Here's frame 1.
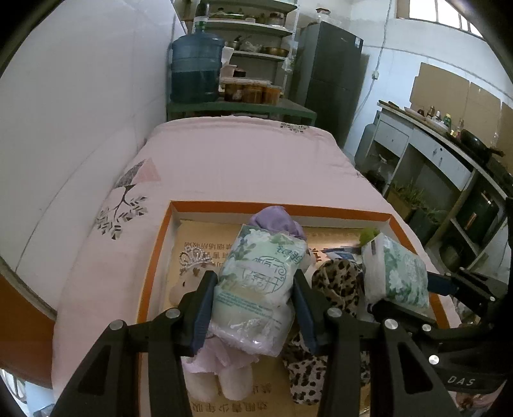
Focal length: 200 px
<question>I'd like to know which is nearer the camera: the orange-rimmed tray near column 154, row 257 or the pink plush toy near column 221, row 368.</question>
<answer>The pink plush toy.</answer>
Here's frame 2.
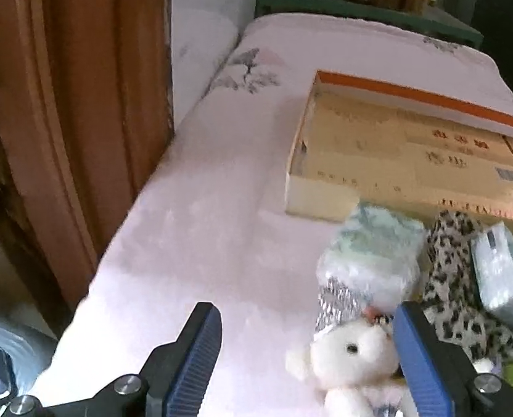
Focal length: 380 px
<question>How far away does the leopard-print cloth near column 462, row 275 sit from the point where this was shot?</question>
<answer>Approximately 7.5 inches.</answer>
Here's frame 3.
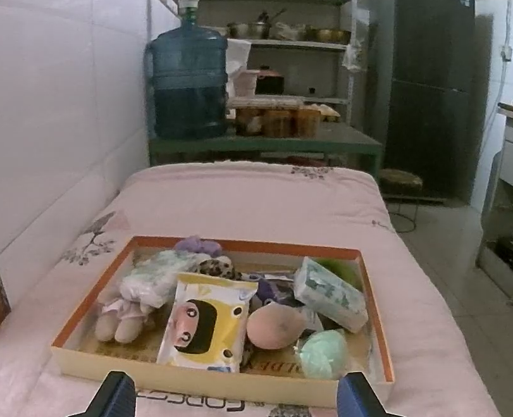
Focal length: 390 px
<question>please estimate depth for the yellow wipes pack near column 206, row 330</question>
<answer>Approximately 13.1 inches.</answer>
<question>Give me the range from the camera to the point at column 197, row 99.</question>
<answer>Approximately 52.5 inches.</answer>
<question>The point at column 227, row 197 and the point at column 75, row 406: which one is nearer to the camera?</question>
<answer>The point at column 75, row 406.</answer>
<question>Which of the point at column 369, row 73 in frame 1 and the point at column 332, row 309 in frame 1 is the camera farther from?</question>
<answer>The point at column 369, row 73 in frame 1.</answer>
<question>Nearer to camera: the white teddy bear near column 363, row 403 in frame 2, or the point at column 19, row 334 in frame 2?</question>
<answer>The white teddy bear near column 363, row 403 in frame 2.</answer>
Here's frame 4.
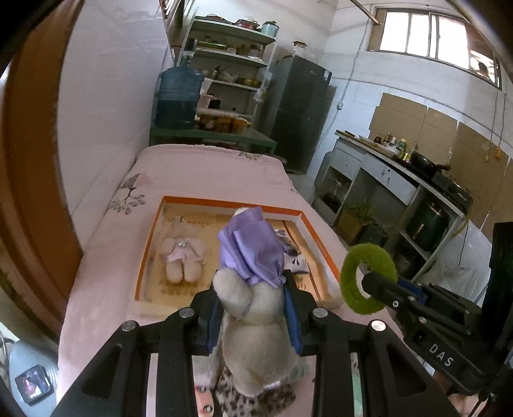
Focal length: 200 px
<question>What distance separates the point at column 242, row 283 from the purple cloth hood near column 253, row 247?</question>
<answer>Approximately 0.7 inches.</answer>
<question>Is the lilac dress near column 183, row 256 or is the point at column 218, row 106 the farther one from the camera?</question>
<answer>The point at column 218, row 106.</answer>
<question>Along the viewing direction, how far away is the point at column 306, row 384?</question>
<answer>Approximately 6.7 inches.</answer>
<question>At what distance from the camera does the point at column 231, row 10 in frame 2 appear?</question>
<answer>Approximately 24.4 inches.</answer>
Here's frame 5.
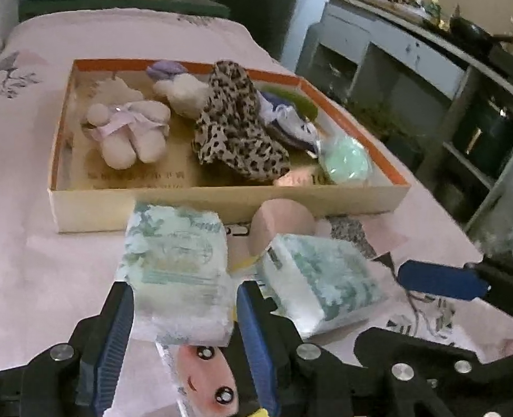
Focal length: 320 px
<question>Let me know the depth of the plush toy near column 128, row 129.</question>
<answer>Approximately 8.5 inches.</answer>
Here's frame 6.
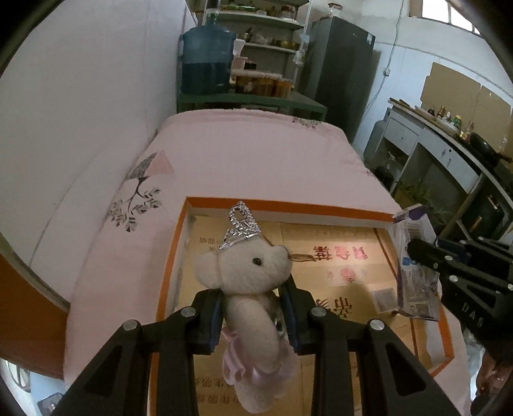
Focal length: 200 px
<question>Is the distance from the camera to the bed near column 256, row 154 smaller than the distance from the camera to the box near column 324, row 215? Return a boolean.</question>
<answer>False</answer>
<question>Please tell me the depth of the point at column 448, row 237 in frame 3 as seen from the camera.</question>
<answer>Approximately 77.3 inches.</answer>
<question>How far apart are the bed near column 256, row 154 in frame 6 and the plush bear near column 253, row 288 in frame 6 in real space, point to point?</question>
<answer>Approximately 12.6 inches.</answer>
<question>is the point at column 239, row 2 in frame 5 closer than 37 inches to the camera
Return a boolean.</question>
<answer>False</answer>
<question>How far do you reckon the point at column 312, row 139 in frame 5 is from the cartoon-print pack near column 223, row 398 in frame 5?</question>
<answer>Approximately 9.4 inches.</answer>
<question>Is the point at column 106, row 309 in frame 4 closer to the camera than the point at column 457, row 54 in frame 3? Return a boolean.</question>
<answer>True</answer>
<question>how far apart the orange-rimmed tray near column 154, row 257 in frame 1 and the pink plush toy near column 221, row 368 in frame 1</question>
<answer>Approximately 4.1 inches.</answer>
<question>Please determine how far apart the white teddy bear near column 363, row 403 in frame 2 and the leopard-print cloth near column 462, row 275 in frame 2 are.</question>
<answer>Approximately 4.0 inches.</answer>
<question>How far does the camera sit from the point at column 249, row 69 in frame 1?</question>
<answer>Approximately 66.1 inches.</answer>
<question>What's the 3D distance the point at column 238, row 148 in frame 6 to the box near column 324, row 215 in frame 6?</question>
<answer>Approximately 9.0 inches.</answer>
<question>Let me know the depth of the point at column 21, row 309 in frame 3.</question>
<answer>Approximately 15.7 inches.</answer>
